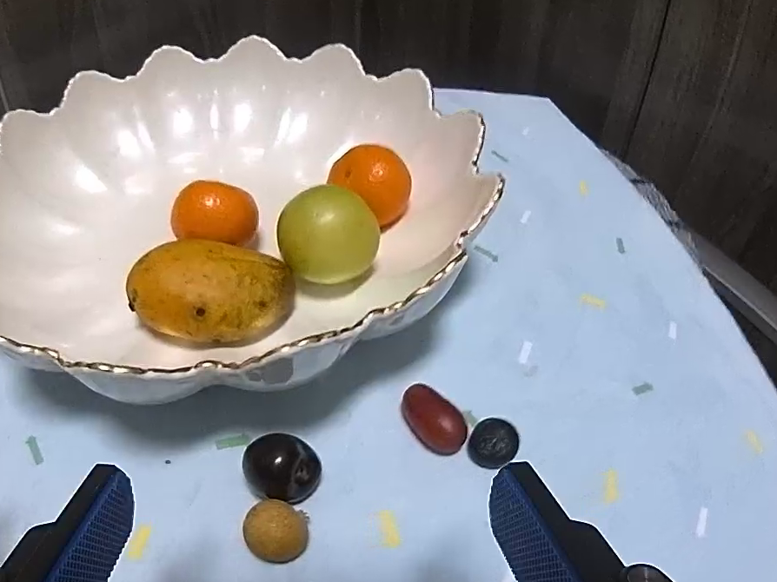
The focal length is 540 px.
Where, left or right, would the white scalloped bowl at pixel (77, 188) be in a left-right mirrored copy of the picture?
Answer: Right
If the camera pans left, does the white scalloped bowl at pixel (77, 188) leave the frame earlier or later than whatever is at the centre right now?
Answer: Later
